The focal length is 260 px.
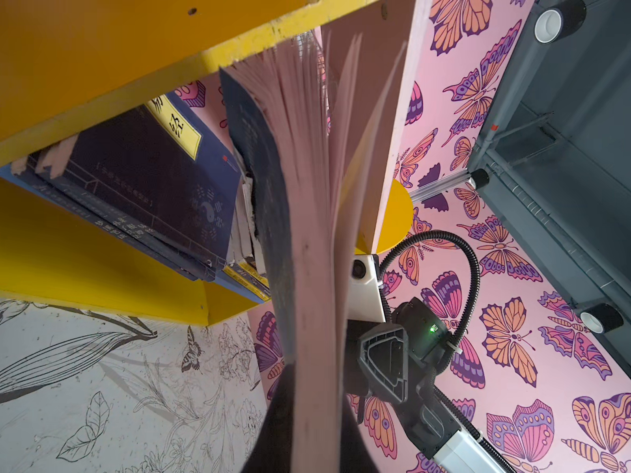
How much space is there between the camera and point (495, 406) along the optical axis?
2.436 feet

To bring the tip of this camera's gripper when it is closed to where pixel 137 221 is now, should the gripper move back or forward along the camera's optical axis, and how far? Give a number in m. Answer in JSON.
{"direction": "forward", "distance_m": 0.097}

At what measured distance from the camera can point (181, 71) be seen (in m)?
0.14

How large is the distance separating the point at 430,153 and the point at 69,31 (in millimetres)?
913

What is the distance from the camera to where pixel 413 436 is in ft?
1.09

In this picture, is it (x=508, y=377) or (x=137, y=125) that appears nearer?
(x=137, y=125)

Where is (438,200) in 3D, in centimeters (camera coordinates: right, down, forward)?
(47.1, -12.9, 103.1)

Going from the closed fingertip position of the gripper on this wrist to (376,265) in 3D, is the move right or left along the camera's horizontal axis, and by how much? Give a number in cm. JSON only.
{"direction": "right", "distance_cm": 7.4}

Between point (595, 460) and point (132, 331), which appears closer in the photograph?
point (132, 331)

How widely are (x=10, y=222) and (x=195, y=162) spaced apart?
0.639 ft

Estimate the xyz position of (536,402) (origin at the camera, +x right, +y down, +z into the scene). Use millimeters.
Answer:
(586, 412, 731)

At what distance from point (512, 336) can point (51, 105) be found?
1.04 meters

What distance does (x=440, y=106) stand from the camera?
0.73 m

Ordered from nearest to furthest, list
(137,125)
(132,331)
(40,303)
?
(137,125) → (40,303) → (132,331)

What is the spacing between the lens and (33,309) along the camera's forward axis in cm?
26.6

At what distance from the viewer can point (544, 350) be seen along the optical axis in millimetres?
774

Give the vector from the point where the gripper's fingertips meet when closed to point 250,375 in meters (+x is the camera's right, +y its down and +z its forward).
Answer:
(-0.178, 0.309, 0.643)

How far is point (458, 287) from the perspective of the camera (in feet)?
2.91

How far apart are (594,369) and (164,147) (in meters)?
1.09

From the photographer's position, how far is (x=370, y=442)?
755 mm

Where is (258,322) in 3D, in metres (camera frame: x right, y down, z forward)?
(-0.204, 0.281, 0.937)

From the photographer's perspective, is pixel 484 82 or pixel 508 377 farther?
pixel 508 377

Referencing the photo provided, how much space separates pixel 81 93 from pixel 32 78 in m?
0.04

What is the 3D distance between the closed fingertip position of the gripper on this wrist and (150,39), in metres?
0.19

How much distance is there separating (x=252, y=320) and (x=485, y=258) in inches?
32.49

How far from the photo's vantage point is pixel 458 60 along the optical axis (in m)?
0.64

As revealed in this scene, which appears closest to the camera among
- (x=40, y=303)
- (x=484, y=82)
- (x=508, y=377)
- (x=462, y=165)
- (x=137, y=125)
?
(x=137, y=125)
